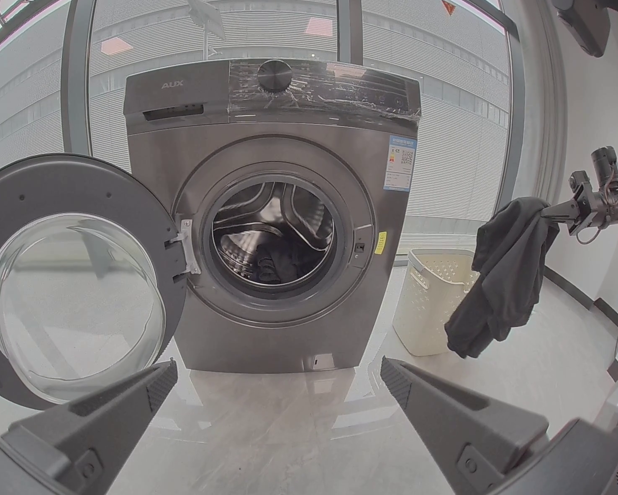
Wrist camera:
The spot at (x=433, y=155) is at a depth of 129 cm.
The spot at (x=367, y=118) is at a depth of 37 cm.
The spot at (x=341, y=229) is at a depth of 47 cm.
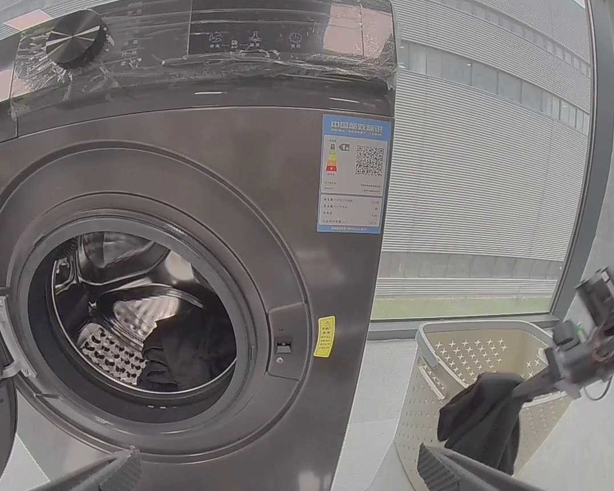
The drum at (x=101, y=299) is at a depth of 56 cm.
The cloth at (x=481, y=421) is at a depth of 39 cm.
The spot at (x=456, y=155) is at a depth of 116 cm.
